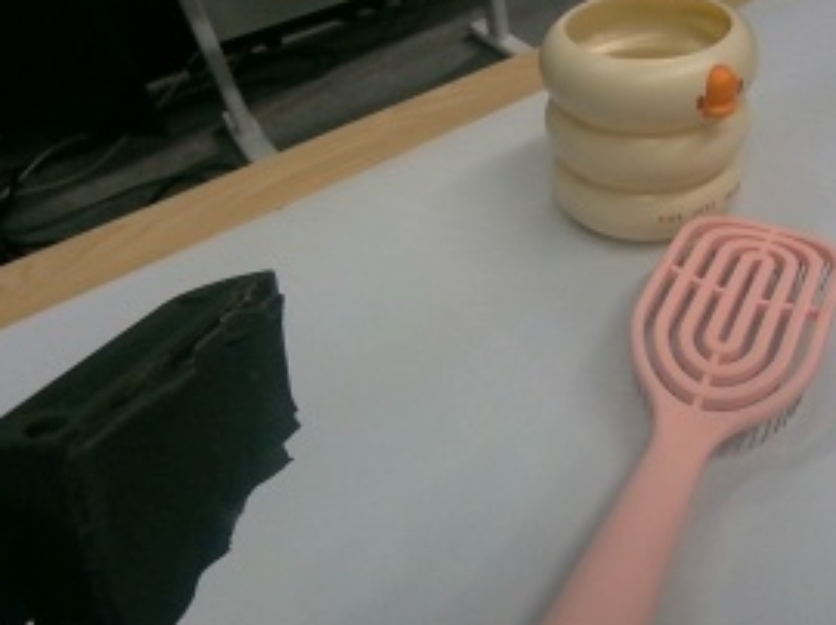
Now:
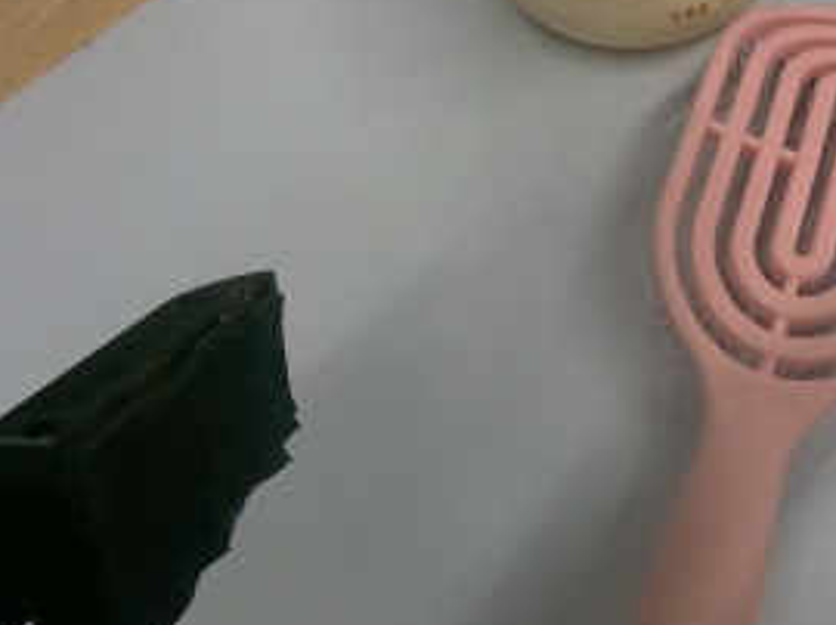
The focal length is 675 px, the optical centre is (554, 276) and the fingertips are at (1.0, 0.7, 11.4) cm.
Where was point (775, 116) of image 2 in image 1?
[712, 269]
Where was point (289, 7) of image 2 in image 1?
[414, 202]
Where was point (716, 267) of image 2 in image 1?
[669, 345]
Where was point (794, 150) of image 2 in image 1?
[722, 287]
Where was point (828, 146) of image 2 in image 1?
[744, 287]
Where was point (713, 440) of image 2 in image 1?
[655, 449]
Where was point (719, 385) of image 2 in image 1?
[665, 413]
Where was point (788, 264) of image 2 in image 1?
[713, 345]
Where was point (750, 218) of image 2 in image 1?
[692, 319]
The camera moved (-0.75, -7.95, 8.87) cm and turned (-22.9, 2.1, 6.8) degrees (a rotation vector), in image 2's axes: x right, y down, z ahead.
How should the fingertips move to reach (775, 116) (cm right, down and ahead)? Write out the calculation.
Match in image 1: (712, 269)
Lens distortion: small
Corrected for the turn = (712, 269) rotated by (22.9, -2.1, -6.8) degrees = (680, -35)
Shift in y = -35 - 116 = -151 px
Pixels from centre = -35 - 276 = -311 px
Depth = (focal length × move down - pixels from centre × move ahead) / shift = (675 × (-7.95) - (-311) × 8.87) / (-151) = (-5366.25 - (-2758.57)) / (-151) = -2607.68 / (-151) = 17.3 cm
Right of the camera = (x - centre x) × depth / focal length = (775 - 554) × 17.3 / 675 = 5.7 cm
Down from the camera = (y - centre y) × depth / focal length = (116 - 276) × 17.3 / 675 = -4.1 cm
From the fingertips = (right, down, depth) - fingertips = (5.7, -4.1, 17.3) - (1.0, 0.7, 11.4) = (4.7, -4.8, 5.9) cm
If I closed now, would that point be between the fingertips? no
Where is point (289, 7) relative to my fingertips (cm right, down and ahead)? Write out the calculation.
Match in image 1: (414, 202)
Lens distortion: small
Corrected for the turn = (414, 202) rotated by (22.9, -2.1, -6.8) degrees = (341, -79)
Shift in y = -79 - 7 = -86 px
Pixels from centre = -79 - 276 = -355 px
Depth = (focal length × move down - pixels from centre × move ahead) / shift = (675 × (-7.95) - (-355) × 8.87) / (-86) = (-5366.25 - (-3148.85)) / (-86) = -2217.4 / (-86) = 25.8 cm
Right of the camera = (x - centre x) × depth / focal length = (289 - 554) × 25.8 / 675 = -10.1 cm
Down from the camera = (y - centre y) × depth / focal length = (7 - 276) × 25.8 / 675 = -10.3 cm
From the fingertips = (right, down, depth) - fingertips = (-10.1, -10.3, 25.8) - (1.0, 0.7, 11.4) = (-11.1, -11.0, 14.4) cm
If I closed now, would that point be between the fingertips? no
